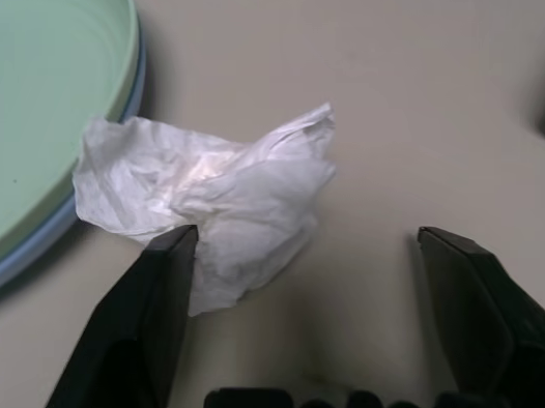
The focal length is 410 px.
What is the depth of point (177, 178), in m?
0.123
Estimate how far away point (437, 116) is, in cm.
15.4
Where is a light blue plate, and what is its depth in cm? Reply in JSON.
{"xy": [10, 269], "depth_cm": 12.0}
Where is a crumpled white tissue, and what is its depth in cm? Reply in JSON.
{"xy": [211, 192], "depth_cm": 11.5}
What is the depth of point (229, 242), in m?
0.115
